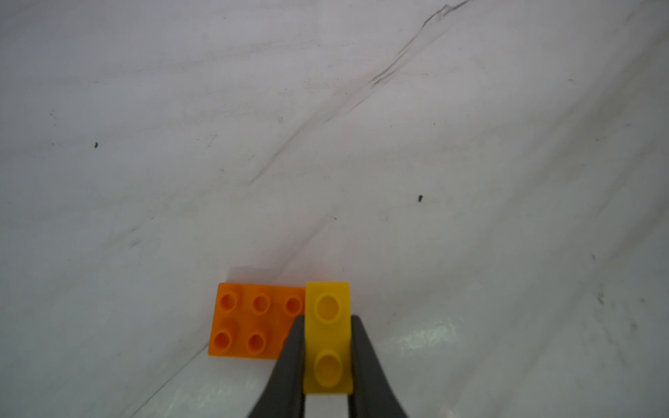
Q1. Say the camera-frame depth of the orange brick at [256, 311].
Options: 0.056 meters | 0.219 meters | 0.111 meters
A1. 0.111 meters

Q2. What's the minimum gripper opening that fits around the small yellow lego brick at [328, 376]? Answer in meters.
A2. 0.015 meters

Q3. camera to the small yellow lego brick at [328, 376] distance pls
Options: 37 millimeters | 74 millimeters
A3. 74 millimeters

